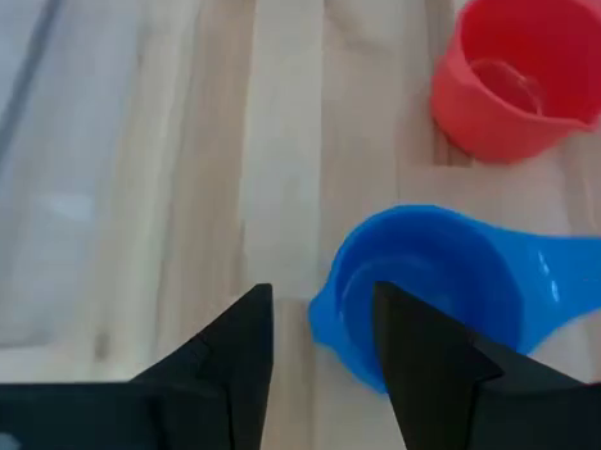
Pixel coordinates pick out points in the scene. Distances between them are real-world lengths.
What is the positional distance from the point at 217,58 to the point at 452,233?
0.17 m

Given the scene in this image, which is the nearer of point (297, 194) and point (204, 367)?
point (204, 367)

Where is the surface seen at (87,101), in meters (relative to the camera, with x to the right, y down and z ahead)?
(-0.123, -0.071, 0.235)

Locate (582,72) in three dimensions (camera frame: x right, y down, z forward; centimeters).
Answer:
(14.8, -8.0, 22.4)

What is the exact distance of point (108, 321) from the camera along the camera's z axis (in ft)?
0.65

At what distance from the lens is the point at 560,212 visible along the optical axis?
237 millimetres

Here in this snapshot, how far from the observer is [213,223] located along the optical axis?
0.22 metres

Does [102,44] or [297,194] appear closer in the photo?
[297,194]

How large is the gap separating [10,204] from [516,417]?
0.24 meters

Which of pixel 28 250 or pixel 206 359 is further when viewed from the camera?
pixel 28 250

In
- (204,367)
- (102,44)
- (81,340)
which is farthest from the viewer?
(102,44)

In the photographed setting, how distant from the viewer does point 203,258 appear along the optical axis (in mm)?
211

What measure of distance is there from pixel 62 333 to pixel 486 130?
232mm

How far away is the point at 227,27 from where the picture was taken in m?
0.26

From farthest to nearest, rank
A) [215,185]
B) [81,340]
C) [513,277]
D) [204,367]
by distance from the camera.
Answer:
[215,185], [81,340], [513,277], [204,367]

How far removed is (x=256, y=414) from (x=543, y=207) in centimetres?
22.0

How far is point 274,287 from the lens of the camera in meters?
0.21

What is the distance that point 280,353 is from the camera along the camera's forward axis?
19.9cm

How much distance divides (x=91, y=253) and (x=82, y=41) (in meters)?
0.14

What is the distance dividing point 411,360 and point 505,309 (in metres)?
0.11

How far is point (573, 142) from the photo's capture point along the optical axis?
254 mm

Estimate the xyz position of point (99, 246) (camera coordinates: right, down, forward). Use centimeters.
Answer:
(-10.3, 1.1, 20.8)

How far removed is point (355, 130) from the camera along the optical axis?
0.801 feet
